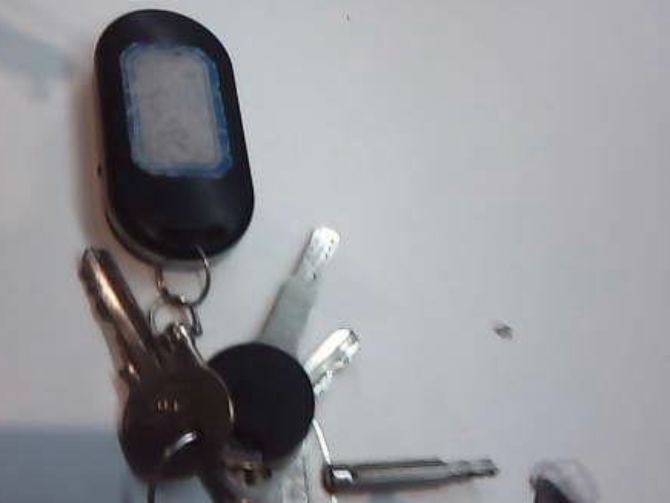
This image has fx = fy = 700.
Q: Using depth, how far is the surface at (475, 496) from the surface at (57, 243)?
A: 0.117 m
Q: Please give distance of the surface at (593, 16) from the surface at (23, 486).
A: 0.262 m
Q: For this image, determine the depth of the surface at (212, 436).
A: 0.149 m
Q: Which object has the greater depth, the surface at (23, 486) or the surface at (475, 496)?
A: the surface at (475, 496)
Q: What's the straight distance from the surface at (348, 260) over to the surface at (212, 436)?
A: 0.061 m
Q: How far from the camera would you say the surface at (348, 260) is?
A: 0.189 m
